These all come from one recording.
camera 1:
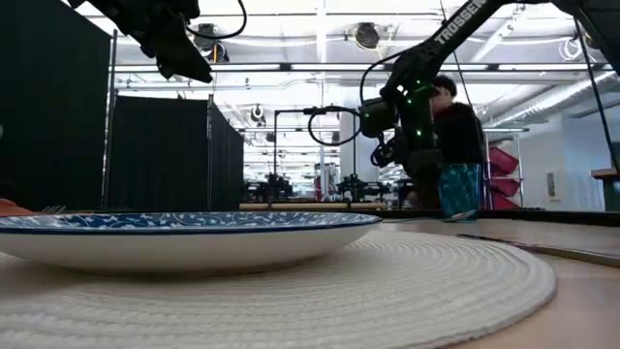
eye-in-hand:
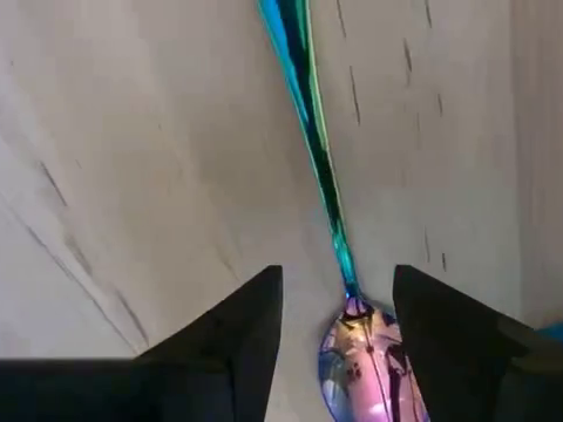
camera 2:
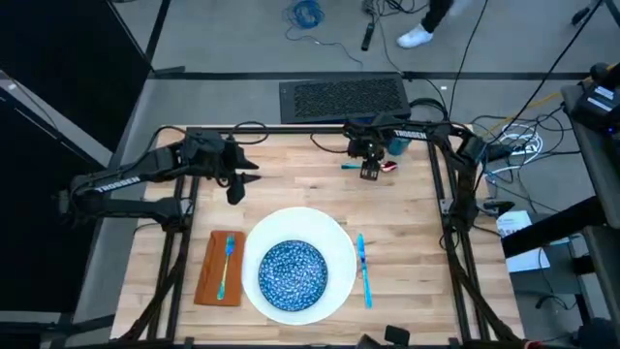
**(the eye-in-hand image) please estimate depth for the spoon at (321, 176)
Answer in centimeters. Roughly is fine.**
12

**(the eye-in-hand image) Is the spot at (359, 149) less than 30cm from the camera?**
yes

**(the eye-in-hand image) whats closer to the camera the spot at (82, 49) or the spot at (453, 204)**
spot at (82, 49)

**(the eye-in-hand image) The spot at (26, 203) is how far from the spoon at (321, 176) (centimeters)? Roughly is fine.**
9

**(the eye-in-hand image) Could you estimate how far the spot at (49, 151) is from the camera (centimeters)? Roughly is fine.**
12

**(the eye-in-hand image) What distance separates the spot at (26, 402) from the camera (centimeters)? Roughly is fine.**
4

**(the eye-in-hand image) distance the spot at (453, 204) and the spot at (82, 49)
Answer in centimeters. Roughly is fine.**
12

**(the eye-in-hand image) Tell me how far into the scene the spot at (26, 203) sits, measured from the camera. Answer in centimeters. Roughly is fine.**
12

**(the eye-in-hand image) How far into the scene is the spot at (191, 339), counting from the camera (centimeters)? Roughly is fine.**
6

